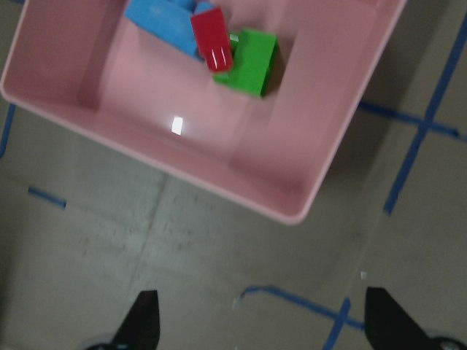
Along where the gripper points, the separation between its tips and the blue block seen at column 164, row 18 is 22.5 cm.
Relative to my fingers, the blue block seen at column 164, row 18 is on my left.
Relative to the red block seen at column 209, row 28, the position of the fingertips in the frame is lower.
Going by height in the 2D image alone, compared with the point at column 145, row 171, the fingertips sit lower.
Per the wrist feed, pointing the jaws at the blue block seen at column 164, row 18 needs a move up.
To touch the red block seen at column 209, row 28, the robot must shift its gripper 3.7 cm left, 18.2 cm up and 19.6 cm forward.
